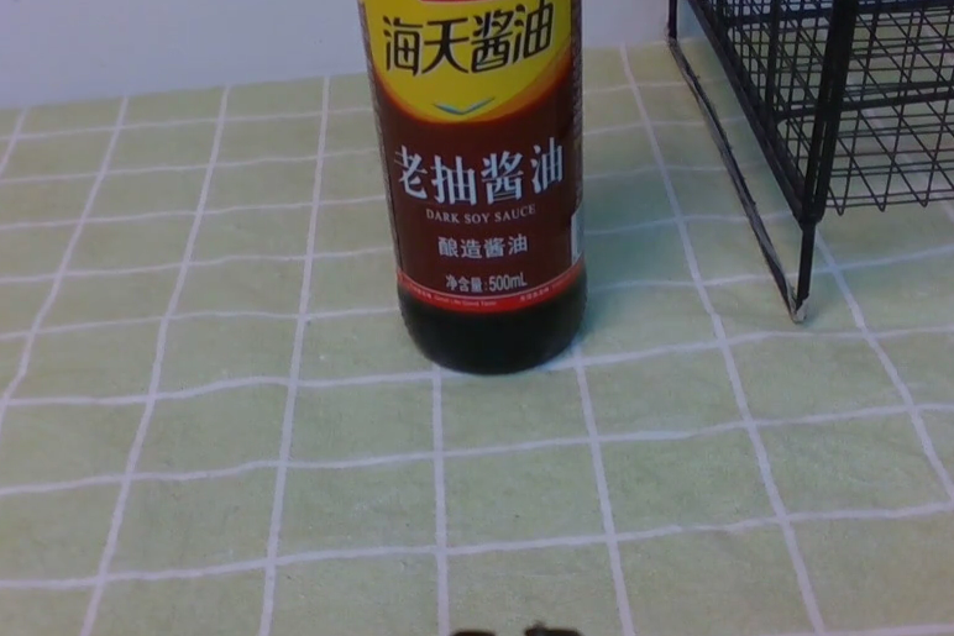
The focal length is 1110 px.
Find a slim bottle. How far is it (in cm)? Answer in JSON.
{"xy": [486, 198], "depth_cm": 32.8}
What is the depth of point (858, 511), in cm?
31.5
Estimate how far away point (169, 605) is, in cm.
30.4
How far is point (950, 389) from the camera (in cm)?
35.0
